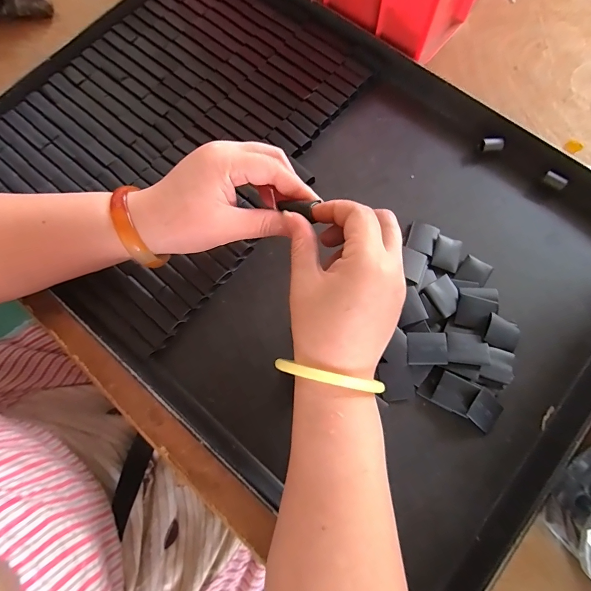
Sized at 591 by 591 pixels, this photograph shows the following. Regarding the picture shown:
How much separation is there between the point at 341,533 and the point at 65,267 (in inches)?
10.02

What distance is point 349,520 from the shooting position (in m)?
0.20

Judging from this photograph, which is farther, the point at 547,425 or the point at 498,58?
the point at 498,58

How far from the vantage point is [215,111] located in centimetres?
36.2

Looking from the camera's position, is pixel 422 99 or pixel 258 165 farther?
pixel 422 99

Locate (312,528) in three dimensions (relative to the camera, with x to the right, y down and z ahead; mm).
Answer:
(9, 129, 200)

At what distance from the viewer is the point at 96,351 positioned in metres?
0.33

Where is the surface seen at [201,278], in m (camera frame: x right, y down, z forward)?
(-0.083, -0.015, 0.317)

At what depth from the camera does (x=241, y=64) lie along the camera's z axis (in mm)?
377

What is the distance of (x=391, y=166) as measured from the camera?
1.170ft

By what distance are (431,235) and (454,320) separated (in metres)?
0.08

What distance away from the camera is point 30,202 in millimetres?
259

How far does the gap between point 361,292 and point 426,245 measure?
0.507 ft

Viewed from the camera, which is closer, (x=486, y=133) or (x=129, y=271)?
(x=129, y=271)

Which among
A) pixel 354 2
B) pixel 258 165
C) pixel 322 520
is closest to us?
pixel 322 520

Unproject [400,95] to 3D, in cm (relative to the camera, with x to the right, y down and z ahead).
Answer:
(10.9, -20.7, 37.4)

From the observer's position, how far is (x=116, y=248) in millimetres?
256

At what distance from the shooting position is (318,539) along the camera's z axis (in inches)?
7.78

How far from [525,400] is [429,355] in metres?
0.09

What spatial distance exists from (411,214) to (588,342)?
0.606 feet

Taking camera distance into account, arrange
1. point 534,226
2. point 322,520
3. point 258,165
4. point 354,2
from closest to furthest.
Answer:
point 322,520 < point 258,165 < point 534,226 < point 354,2

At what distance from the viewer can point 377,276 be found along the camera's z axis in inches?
7.99

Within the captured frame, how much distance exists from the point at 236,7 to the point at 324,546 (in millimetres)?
508
